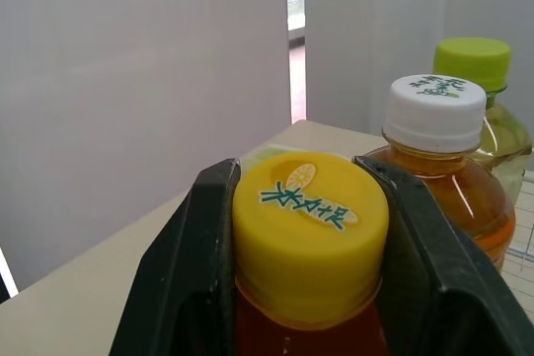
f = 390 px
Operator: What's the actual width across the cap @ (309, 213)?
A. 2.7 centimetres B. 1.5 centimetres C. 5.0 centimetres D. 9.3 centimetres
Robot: A. 2.7 centimetres
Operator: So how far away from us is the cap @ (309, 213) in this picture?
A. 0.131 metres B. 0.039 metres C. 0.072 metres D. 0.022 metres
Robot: C. 0.072 metres
